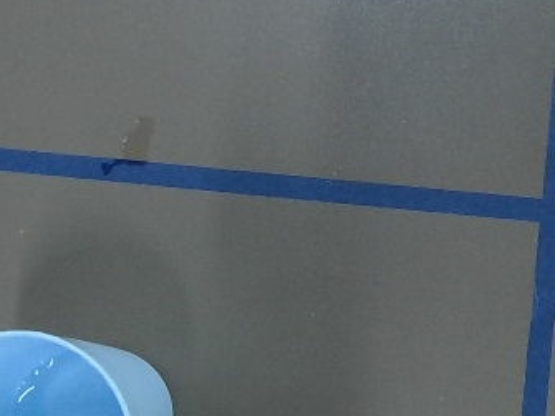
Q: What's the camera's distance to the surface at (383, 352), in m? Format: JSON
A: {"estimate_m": 0.312}
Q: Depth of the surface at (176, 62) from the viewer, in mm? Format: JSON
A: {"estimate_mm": 339}
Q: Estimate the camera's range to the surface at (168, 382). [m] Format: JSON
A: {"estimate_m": 0.323}
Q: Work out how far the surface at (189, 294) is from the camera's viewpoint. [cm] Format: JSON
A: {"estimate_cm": 32.6}
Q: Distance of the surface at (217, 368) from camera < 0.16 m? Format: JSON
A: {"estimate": false}
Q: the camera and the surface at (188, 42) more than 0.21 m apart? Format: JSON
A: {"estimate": true}
